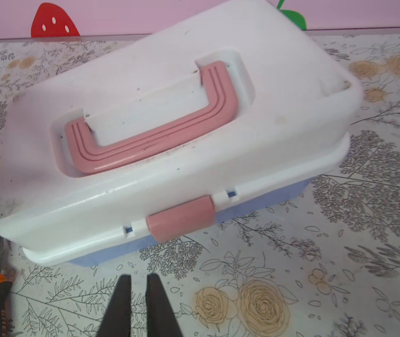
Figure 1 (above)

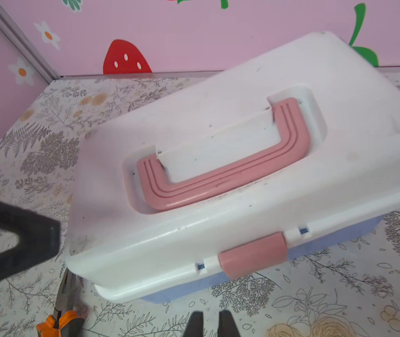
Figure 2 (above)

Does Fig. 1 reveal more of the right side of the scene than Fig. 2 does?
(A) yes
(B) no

A

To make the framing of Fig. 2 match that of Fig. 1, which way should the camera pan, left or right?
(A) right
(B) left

A

